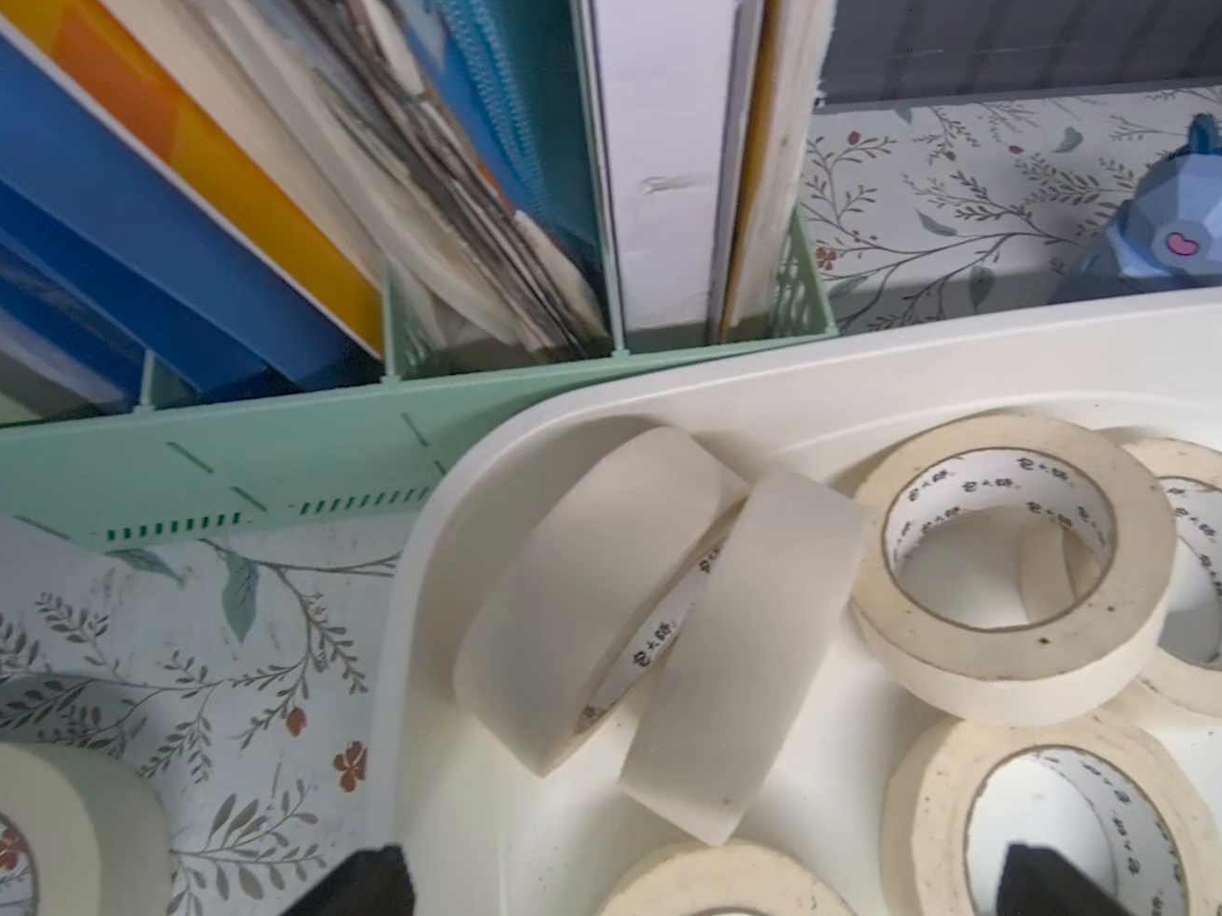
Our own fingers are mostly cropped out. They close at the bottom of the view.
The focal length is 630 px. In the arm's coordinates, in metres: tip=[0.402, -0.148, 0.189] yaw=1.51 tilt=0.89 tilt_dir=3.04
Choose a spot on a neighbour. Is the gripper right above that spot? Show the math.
Neighbour: pixel (1013, 566)
Going straight down, the gripper lands at: (675, 848)
Gap right in the picture ≈ 0.158 m
Gap up in the picture ≈ 0.110 m
Picture right, in the arm's axes = (cos(yaw), sin(yaw)) = (cos(1.51), sin(1.51)) = (0.061, 0.998)
Picture up, in the arm's axes = (-sin(yaw), cos(yaw)) = (-0.998, 0.061)
Move = gap right · picture right + gap up · picture up = 0.158 · (0.061, 0.998) + 0.110 · (-0.998, 0.061) = (-0.100, 0.164) m
Goal = tip + move = (0.402, -0.148) + (-0.100, 0.164) = (0.302, 0.016) m
Distance to move = √((-0.100)² + 0.164²) = 0.192 m
Lined up (within 0.02 m)? 0.192 ≥ 0.02, so no
